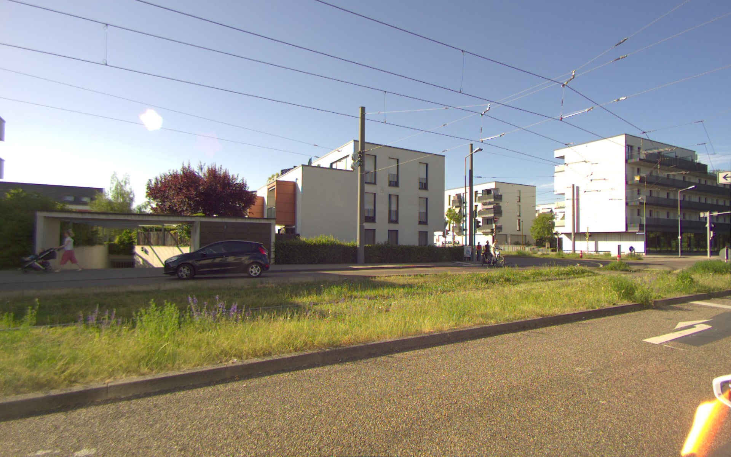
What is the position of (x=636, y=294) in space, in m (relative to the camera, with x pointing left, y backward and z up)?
(-5.86, -8.18, -1.33)

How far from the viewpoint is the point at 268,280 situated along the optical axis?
503 inches

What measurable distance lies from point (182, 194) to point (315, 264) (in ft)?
40.7

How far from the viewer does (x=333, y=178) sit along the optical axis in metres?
28.2

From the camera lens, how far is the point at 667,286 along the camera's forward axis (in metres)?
10.0

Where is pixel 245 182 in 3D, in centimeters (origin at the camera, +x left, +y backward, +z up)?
(932, -2852, 358)

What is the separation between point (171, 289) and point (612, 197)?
197 ft

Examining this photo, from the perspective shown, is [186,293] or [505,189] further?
[505,189]

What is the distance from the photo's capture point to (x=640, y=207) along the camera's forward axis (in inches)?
2170

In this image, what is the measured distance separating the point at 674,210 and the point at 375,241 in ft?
195

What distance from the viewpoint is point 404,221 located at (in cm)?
3181

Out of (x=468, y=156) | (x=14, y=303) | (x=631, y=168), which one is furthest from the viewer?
(x=631, y=168)

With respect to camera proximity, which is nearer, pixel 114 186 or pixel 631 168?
pixel 114 186

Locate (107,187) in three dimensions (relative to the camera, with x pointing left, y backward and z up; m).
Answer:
(35.26, -50.72, 5.73)

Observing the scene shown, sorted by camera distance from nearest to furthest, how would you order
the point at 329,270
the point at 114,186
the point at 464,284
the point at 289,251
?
the point at 464,284 → the point at 329,270 → the point at 289,251 → the point at 114,186

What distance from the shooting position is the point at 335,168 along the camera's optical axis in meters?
28.3

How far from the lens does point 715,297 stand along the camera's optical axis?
9465mm

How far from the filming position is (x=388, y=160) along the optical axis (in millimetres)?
31190

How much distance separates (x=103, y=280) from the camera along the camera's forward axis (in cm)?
1245

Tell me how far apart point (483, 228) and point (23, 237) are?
7151cm

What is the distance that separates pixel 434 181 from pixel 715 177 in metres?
20.0

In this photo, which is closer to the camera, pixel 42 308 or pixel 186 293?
pixel 42 308

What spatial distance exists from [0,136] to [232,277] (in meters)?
28.3
